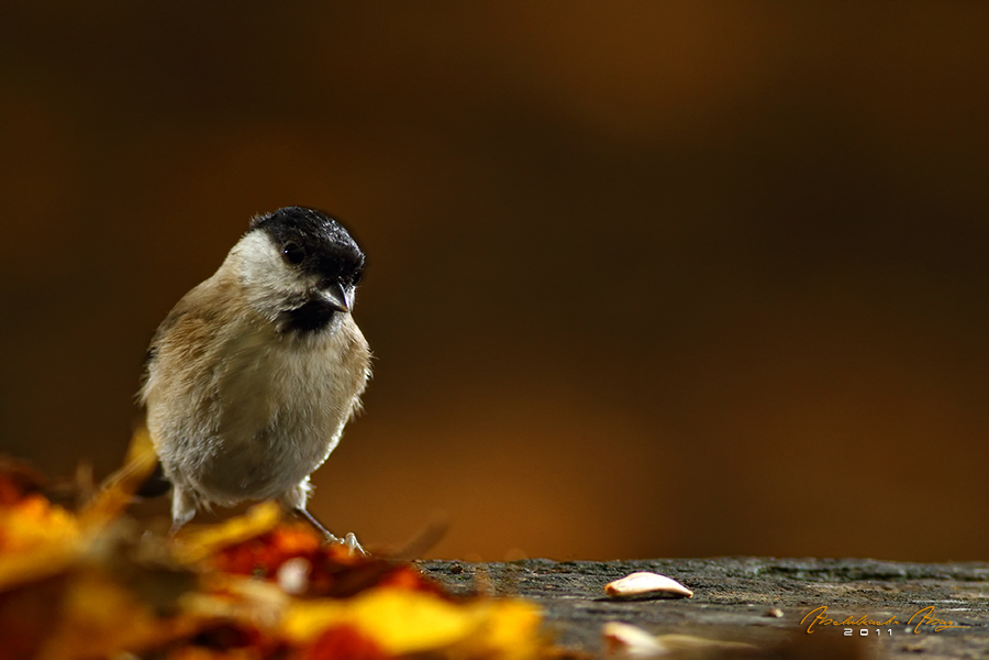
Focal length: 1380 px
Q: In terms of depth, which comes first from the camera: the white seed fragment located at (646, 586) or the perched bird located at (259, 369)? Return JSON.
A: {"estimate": "white seed fragment"}
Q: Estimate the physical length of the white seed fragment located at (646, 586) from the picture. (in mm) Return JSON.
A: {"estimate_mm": 14}
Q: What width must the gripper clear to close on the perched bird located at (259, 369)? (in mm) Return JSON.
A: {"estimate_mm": 44}
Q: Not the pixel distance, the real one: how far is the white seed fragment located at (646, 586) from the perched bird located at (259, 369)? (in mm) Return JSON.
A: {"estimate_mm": 98}
